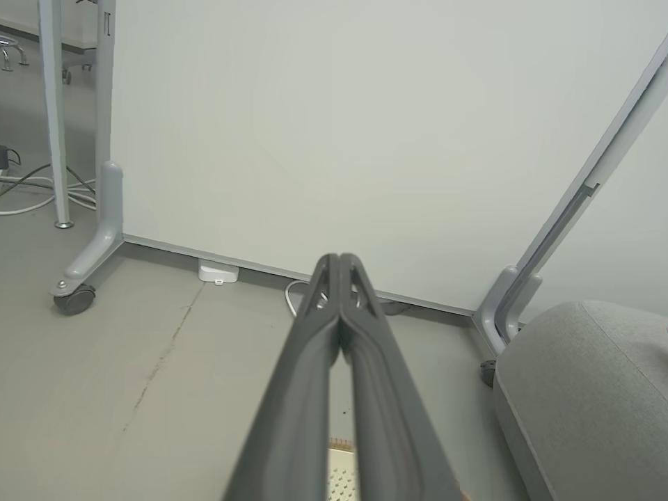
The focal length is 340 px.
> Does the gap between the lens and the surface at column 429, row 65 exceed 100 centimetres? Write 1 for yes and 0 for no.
0
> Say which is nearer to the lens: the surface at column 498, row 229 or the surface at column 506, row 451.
the surface at column 506, row 451
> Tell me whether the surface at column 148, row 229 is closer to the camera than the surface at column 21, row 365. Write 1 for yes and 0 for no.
0
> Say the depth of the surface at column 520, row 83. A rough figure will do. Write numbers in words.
sixty-three centimetres
